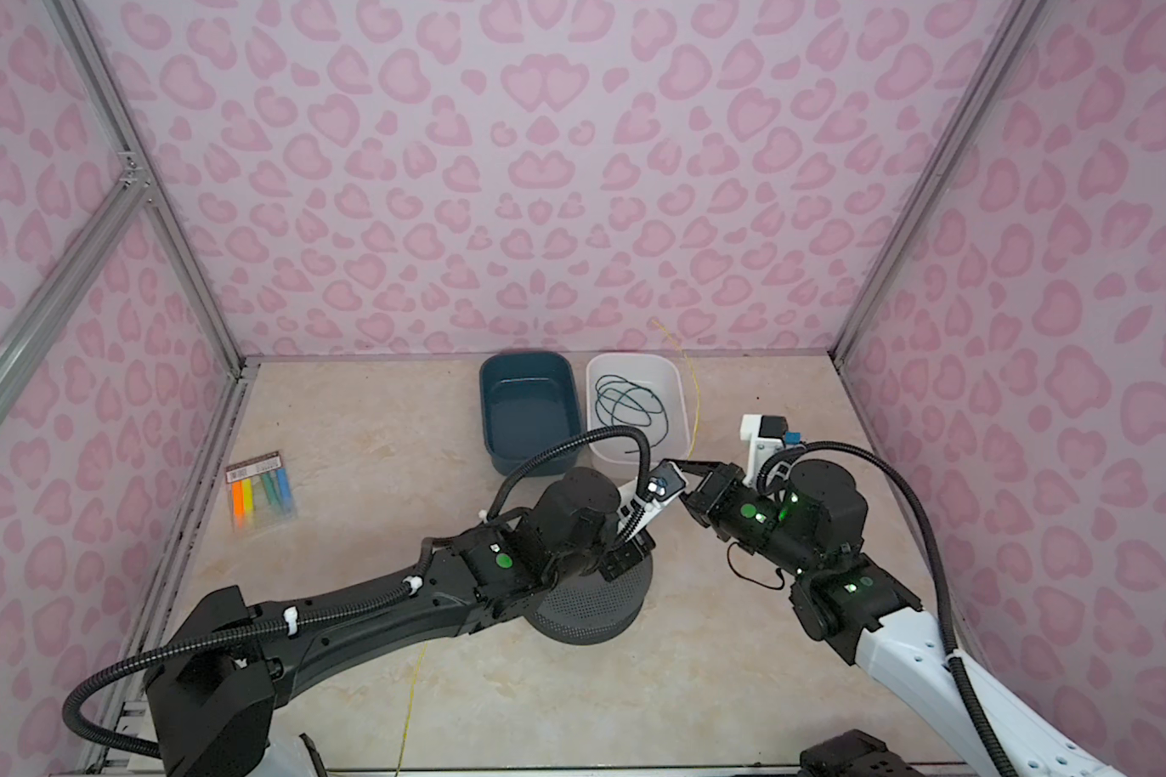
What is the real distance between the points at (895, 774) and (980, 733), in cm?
19.9
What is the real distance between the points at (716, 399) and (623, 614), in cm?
50.0
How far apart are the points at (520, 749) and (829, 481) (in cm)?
50.3
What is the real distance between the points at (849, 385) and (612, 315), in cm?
49.2
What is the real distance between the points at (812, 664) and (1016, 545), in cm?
31.9
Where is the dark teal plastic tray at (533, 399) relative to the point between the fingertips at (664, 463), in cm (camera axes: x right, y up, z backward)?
-14.1, 8.6, -40.1
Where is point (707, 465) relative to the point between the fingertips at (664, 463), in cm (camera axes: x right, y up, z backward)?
3.8, 0.2, 4.7
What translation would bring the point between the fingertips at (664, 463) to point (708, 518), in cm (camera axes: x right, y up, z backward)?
2.3, -5.1, 9.6
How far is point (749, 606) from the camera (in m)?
0.918
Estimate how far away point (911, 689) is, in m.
0.520
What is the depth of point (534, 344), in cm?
124.7
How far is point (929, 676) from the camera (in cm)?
50.3
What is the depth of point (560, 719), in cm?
82.0
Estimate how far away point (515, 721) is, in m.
0.820
